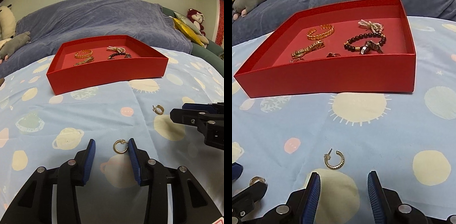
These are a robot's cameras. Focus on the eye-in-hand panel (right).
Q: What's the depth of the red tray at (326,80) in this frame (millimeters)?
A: about 196 millimeters
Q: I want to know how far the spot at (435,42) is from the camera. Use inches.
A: about 9.6 inches
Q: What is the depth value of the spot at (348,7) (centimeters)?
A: about 33.2 centimeters
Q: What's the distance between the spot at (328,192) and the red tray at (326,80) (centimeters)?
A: about 12.1 centimeters
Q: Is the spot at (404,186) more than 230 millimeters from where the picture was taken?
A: no
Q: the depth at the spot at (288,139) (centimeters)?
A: about 18.0 centimeters
